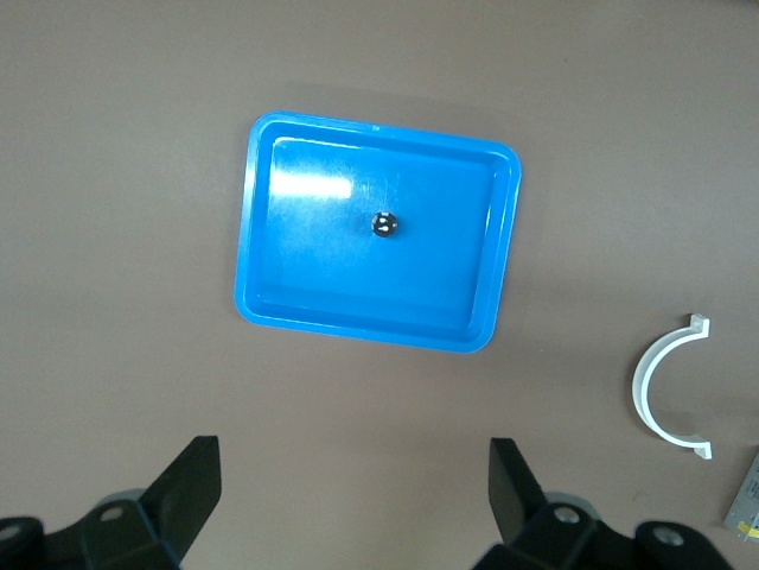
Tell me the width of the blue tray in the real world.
0.335 meters.

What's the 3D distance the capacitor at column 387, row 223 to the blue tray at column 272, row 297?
0.186 meters.

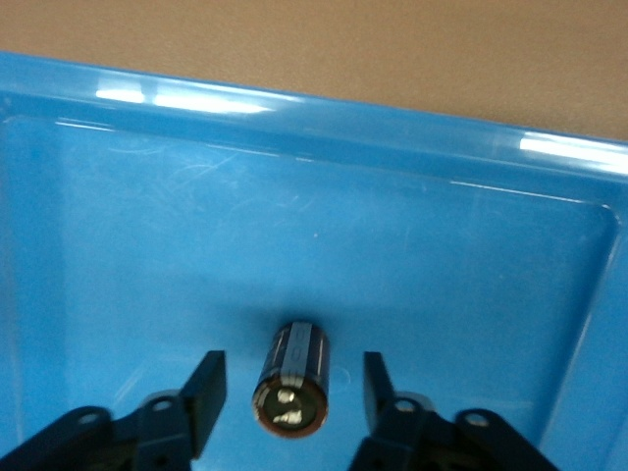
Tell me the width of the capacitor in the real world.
0.027 meters.

